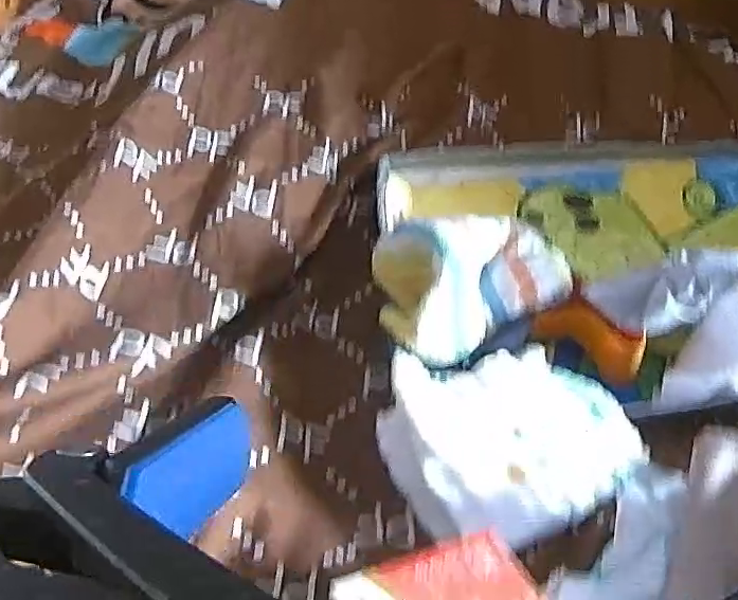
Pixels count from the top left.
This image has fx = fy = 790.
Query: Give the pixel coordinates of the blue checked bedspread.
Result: not in frame
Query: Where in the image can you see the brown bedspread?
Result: x=73, y=205
